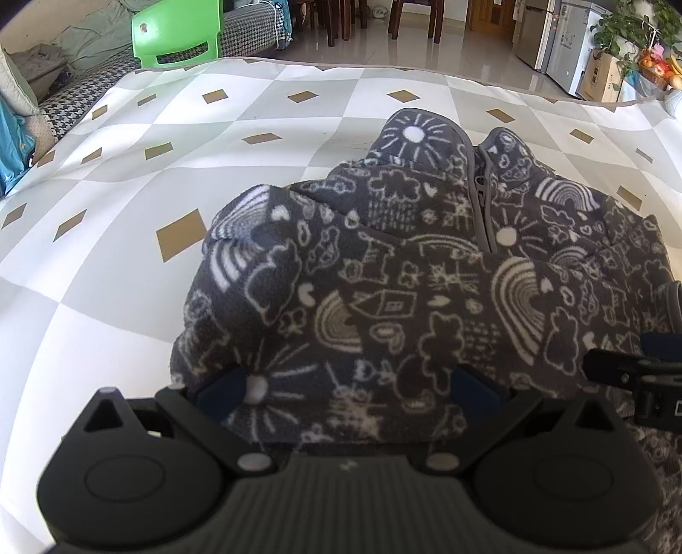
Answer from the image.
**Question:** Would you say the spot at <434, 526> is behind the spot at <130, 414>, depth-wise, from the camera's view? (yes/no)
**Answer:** No

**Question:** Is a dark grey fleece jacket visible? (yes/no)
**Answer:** Yes

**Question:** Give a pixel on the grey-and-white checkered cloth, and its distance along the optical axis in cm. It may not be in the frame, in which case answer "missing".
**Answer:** <127, 191>, 27 cm

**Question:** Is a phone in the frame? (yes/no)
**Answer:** No

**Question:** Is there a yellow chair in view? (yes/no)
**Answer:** No

